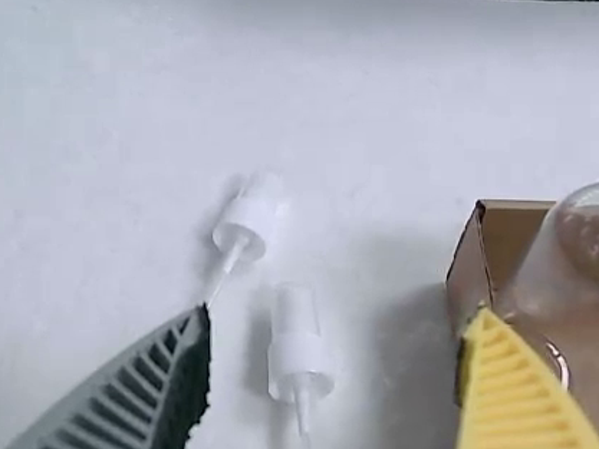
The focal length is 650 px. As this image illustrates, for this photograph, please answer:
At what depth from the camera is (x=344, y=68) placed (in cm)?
33.4

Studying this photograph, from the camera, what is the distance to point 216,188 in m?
0.281

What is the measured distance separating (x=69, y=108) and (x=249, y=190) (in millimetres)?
102

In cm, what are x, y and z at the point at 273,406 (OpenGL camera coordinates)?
(-0.9, -6.2, -22.2)

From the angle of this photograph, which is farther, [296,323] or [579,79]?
[579,79]

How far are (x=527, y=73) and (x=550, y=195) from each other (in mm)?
77

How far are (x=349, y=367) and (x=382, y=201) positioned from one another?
0.259ft

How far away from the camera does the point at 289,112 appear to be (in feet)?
1.023

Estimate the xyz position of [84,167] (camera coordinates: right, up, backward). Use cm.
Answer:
(-9.5, 2.5, -28.1)

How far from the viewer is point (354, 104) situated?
318 millimetres

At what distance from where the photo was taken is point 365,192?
0.286 meters

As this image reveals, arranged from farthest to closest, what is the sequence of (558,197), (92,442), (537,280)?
1. (558,197)
2. (537,280)
3. (92,442)

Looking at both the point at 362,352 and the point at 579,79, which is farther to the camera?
the point at 579,79

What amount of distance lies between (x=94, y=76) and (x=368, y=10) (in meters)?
0.156

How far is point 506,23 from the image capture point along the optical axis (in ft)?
1.192

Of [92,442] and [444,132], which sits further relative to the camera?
[444,132]

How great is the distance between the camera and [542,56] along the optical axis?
0.346 meters

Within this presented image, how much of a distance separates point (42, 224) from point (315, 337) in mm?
123

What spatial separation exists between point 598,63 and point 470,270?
0.180m

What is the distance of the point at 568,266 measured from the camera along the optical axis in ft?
0.600

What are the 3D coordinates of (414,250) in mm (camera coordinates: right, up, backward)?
(47, -10, -271)

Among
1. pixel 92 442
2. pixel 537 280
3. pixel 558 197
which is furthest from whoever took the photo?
pixel 558 197

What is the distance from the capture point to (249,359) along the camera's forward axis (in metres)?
0.233
